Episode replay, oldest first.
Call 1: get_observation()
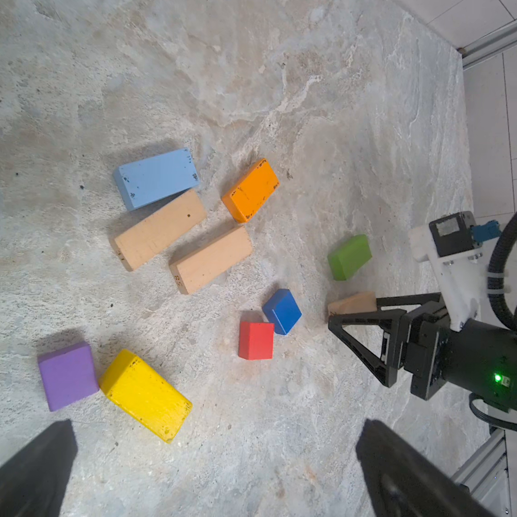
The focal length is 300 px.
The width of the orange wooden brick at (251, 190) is 3.1 cm.
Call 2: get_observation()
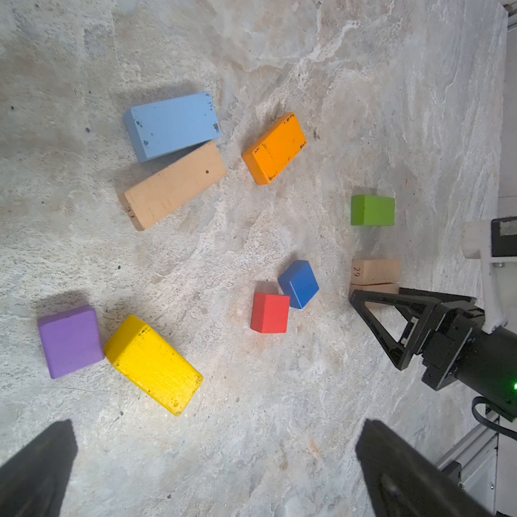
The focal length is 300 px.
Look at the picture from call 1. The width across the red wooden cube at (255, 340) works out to 3.2 cm.
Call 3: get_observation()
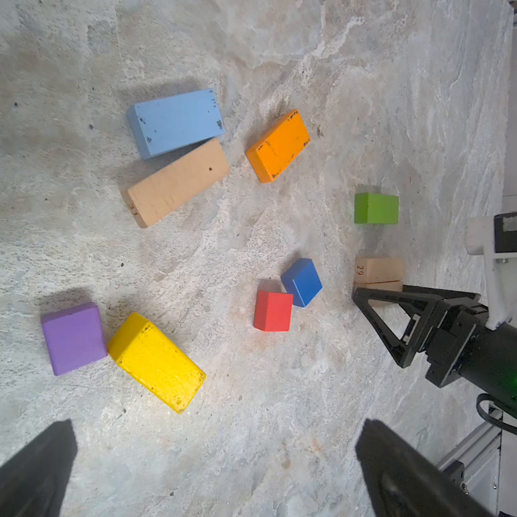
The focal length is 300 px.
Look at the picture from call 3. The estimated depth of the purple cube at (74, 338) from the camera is 17.0 cm.
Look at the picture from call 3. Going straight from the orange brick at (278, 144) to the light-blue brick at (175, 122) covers 9.0 cm.
